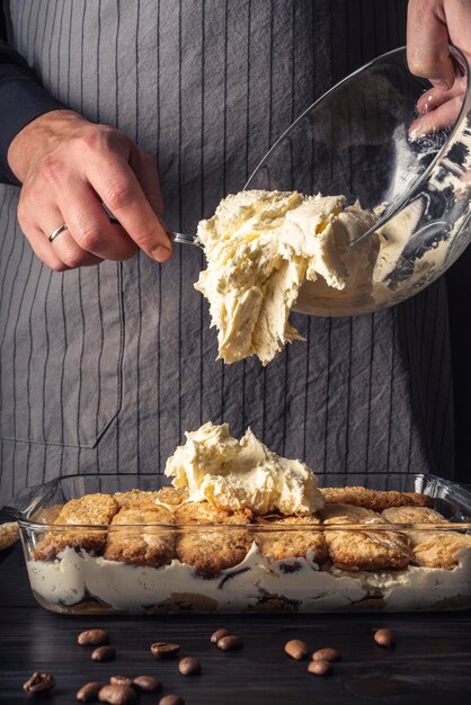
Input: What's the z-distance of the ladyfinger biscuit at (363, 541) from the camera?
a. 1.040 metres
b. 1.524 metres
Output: a
